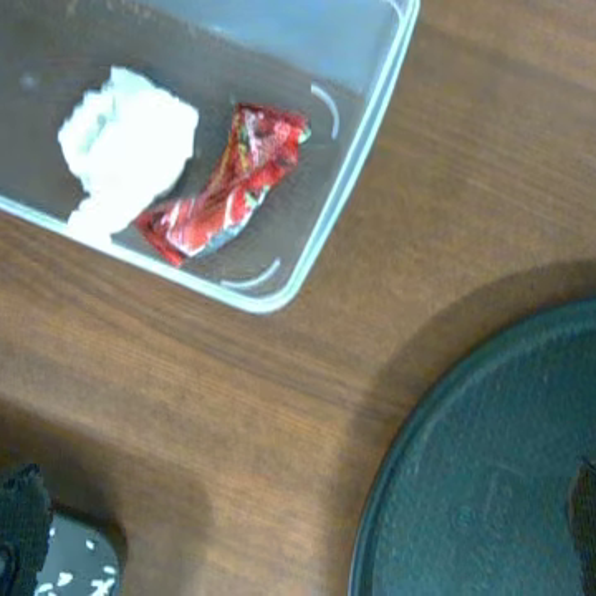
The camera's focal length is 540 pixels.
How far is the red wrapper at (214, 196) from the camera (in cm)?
32.0
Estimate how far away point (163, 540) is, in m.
0.302
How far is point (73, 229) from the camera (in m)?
0.301
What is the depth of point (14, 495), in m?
0.085
